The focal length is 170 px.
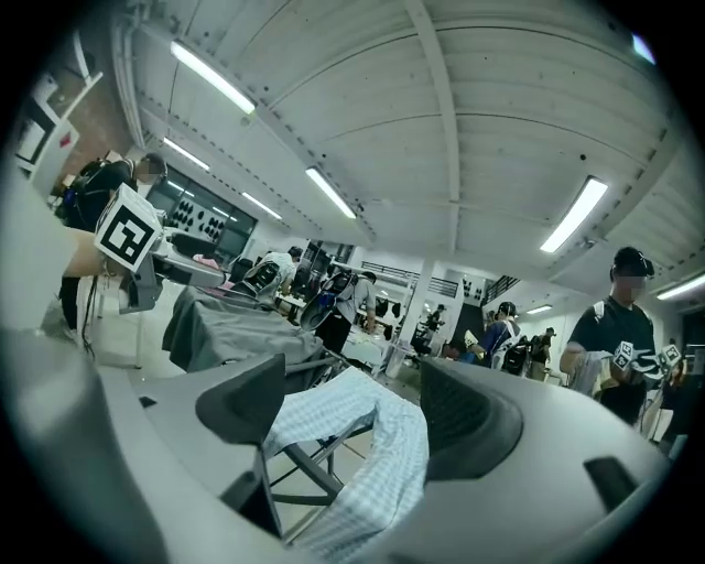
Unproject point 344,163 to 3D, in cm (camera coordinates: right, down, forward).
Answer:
(-11.0, -163.2, 207.1)

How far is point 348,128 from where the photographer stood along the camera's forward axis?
58.48 inches

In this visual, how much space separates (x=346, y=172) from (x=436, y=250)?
2.38m

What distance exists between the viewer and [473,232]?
2.31 metres

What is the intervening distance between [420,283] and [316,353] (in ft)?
10.20

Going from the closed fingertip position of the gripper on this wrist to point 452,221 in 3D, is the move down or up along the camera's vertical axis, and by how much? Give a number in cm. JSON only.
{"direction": "up", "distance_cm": 89.0}

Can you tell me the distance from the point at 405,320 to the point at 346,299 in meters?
1.91

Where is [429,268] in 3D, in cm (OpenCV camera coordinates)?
(163.6, -22.3, 333.0)

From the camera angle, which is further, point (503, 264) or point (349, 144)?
point (503, 264)

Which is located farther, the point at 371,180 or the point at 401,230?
the point at 401,230

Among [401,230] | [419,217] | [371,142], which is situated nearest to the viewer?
[371,142]

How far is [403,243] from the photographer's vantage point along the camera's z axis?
374.8 centimetres

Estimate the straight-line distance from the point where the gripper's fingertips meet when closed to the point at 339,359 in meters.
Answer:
0.63

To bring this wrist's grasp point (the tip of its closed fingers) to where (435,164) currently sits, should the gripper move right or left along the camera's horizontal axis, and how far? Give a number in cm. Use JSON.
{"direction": "right", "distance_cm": 95.2}

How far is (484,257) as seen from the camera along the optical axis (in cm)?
276.7

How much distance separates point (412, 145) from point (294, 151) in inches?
60.53

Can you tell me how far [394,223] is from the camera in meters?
3.12

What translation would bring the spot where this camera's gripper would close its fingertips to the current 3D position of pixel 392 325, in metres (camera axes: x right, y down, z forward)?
(0.736, 0.787, 2.759)

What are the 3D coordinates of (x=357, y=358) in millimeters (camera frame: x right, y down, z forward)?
(69, 1025, 2003)

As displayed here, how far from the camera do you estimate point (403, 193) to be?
2239 mm

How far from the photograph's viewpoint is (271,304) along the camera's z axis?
34.58 inches

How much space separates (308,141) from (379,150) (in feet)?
3.22

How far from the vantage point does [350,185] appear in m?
2.51

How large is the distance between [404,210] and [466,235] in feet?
3.76

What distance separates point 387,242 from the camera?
3.98m

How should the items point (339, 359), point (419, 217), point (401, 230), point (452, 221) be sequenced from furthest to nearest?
1. point (401, 230)
2. point (419, 217)
3. point (452, 221)
4. point (339, 359)

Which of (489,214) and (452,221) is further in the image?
(452,221)
